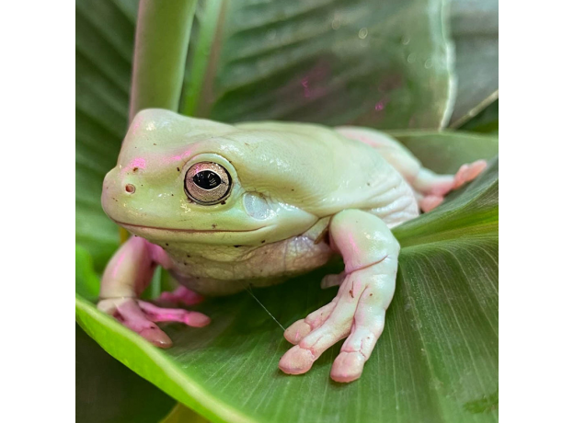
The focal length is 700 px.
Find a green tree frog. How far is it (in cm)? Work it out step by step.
Pixel: (263, 222)
Edges: (106, 211), (478, 173)
Apparent size = √((478 − 106)² + (211 − 173)²) = 374 px
True size ≈ 7.5 cm
Distance from the camera = focal length × true size ÷ apparent size = 700 × 7.5 ÷ 374 = 14.0 cm
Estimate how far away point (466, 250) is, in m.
0.128
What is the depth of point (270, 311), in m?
0.139
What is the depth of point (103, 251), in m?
0.170
